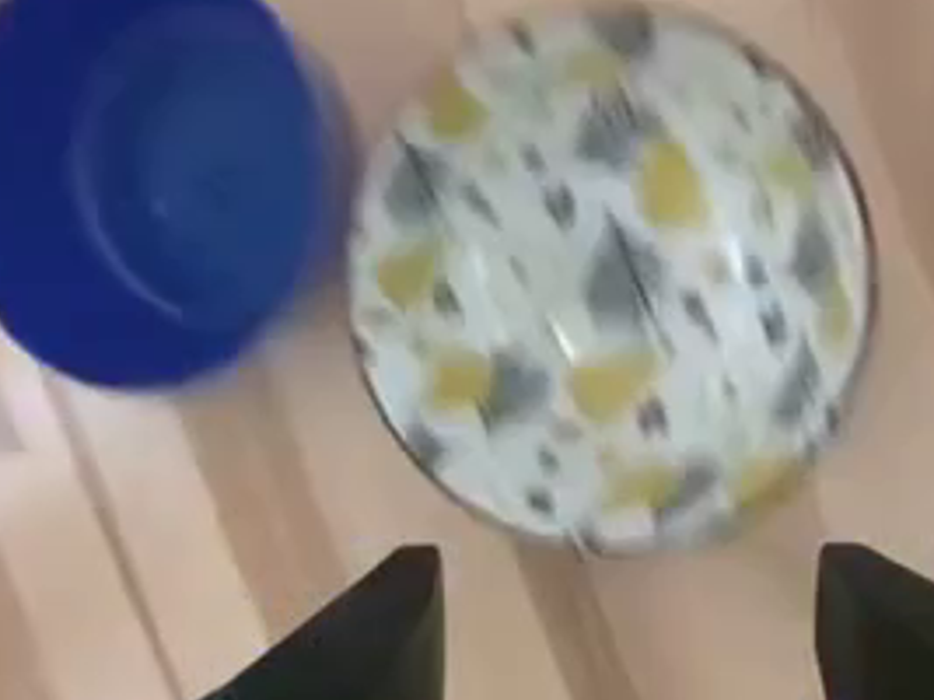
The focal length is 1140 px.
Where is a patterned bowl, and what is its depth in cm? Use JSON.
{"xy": [606, 243], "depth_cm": 27.3}
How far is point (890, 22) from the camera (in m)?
0.274
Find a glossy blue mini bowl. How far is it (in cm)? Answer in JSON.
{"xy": [148, 148], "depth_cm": 33.9}
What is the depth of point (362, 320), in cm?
27.2
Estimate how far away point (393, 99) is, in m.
0.315
